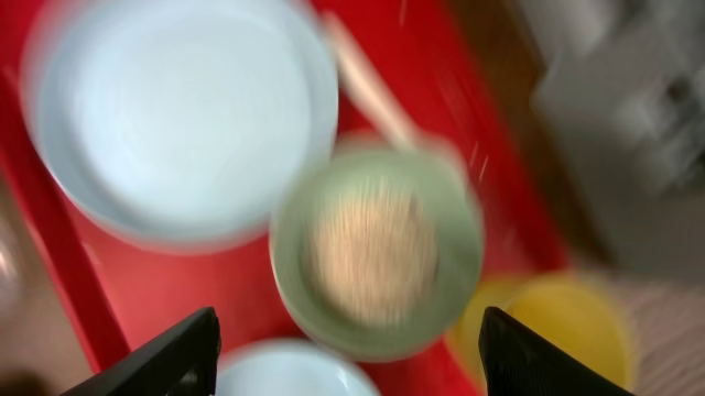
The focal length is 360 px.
Could you estimate how far the red tray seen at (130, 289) is from the fingertips of the gripper?
1. 8 inches 2. 4 inches
1. 8 inches

